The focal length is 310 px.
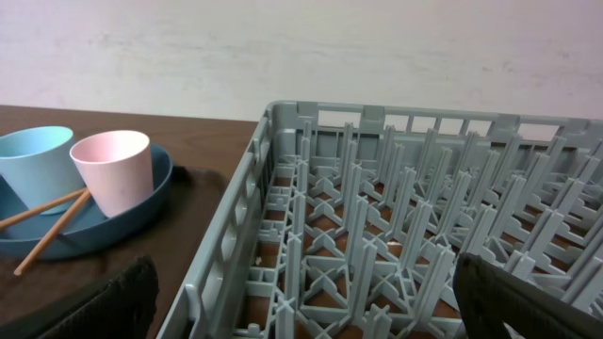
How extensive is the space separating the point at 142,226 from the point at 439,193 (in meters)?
0.351

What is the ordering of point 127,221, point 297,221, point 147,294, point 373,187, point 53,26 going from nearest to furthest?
point 147,294, point 297,221, point 127,221, point 373,187, point 53,26

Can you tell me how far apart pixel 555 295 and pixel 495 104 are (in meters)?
0.378

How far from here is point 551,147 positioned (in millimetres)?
398

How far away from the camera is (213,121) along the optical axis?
60.7 centimetres

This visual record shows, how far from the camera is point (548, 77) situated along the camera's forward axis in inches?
20.13

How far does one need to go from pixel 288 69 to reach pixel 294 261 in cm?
41.0

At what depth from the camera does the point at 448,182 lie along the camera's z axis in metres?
0.384

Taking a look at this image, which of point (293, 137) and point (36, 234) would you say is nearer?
point (36, 234)

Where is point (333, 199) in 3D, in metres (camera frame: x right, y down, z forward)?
(0.042, 0.038, 0.377)

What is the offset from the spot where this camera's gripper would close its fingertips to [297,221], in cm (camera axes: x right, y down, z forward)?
(-0.1, 1.2, 17.3)

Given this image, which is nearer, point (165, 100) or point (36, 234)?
point (36, 234)

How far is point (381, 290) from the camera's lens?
0.881 feet

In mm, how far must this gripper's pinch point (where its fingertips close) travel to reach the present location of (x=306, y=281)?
195

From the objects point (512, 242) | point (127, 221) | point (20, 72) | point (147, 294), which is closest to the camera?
point (147, 294)

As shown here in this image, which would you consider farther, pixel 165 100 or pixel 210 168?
pixel 165 100

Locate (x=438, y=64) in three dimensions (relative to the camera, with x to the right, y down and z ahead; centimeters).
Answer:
(23.8, -17.7, 51.8)

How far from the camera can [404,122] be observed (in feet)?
1.552

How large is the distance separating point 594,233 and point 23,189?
60.4 cm

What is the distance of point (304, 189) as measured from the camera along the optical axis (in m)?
0.377

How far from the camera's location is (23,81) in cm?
61.2

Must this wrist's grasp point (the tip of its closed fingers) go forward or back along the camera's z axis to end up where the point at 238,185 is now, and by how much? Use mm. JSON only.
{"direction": "forward", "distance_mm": 157}

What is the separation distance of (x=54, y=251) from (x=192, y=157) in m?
0.233

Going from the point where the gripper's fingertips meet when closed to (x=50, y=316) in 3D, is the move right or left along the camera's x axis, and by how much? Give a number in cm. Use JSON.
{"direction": "left", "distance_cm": 4.8}

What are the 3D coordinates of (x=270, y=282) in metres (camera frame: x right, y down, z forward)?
(-0.025, 0.102, 0.271)

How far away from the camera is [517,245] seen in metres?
0.322

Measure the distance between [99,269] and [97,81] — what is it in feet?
1.491
